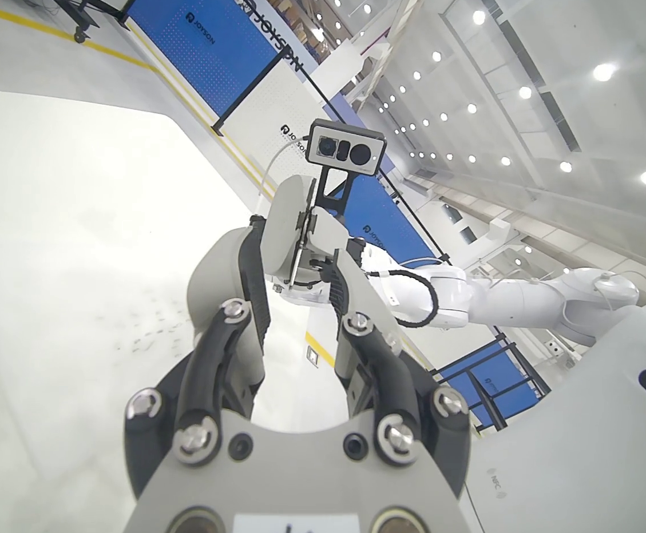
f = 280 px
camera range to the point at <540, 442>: 14.5 in
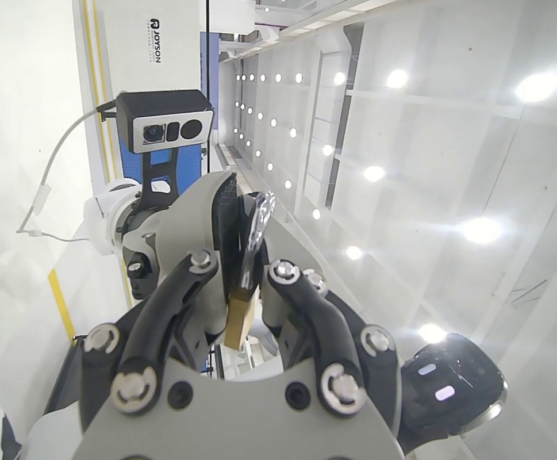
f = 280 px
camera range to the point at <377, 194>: 205.7 in
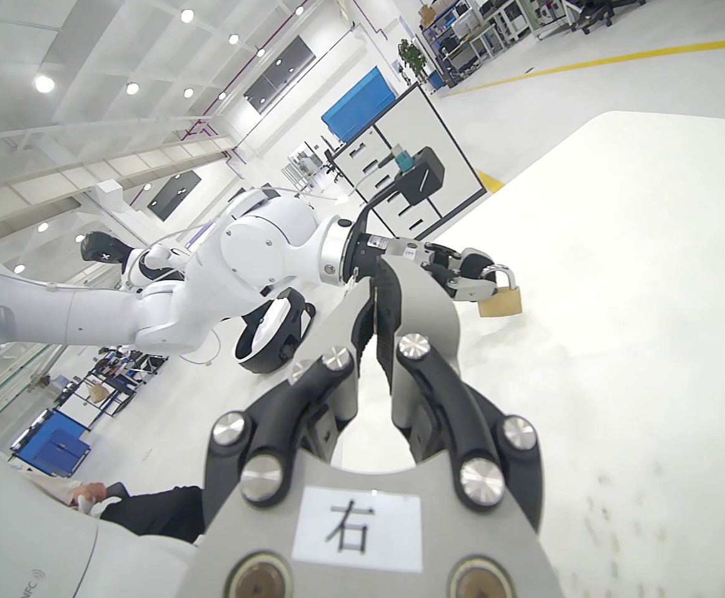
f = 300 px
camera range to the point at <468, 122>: 139.0 in
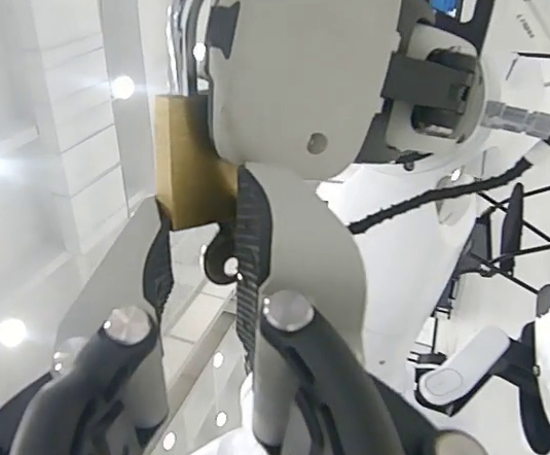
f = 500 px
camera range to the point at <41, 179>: 146.6 in
